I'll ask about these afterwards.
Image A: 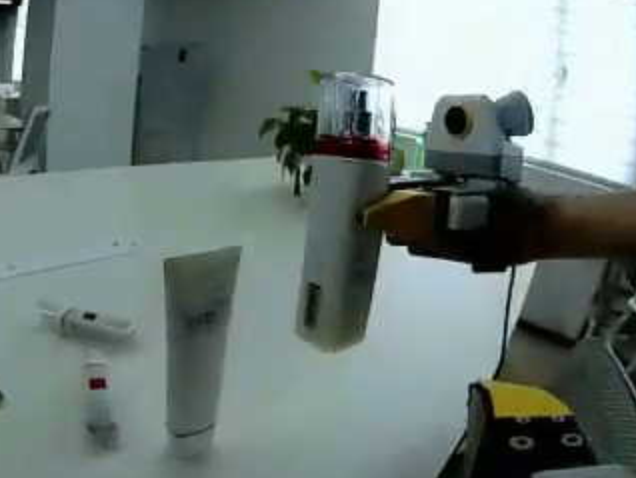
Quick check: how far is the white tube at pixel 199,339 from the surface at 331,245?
110 millimeters.
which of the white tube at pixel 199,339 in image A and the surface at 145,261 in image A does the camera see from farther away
The surface at 145,261 in image A.
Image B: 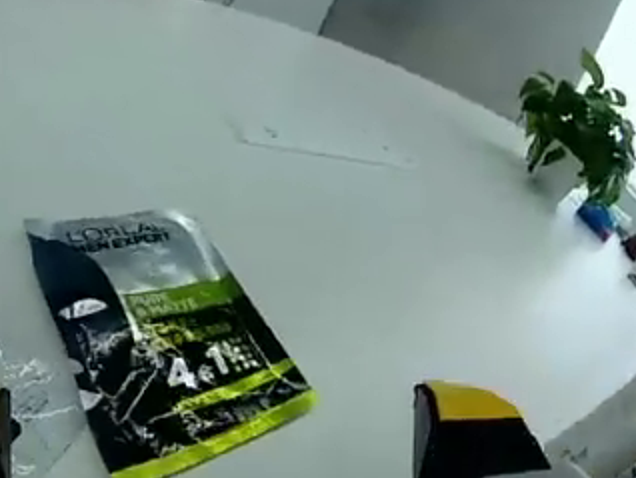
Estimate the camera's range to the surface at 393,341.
301 millimeters.
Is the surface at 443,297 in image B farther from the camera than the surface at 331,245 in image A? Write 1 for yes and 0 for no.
1
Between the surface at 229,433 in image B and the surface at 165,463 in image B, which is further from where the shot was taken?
The surface at 229,433 in image B.
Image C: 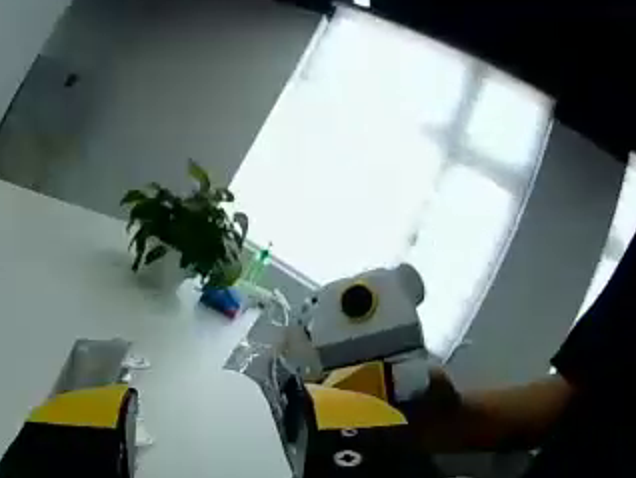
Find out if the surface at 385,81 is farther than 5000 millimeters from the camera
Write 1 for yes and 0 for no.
0
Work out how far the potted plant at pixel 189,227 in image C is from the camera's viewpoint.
1097 millimeters.
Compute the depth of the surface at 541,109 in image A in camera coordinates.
2101 millimeters.
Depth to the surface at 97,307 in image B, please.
196 millimeters.
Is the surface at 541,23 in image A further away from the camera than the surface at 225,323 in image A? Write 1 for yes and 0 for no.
1
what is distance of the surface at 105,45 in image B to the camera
430 millimeters.
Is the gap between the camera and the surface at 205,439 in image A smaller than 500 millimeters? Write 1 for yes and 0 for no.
1
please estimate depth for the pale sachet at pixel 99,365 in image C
263 millimeters.
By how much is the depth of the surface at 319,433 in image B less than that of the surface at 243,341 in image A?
285 millimeters.
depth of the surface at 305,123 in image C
2708 millimeters.
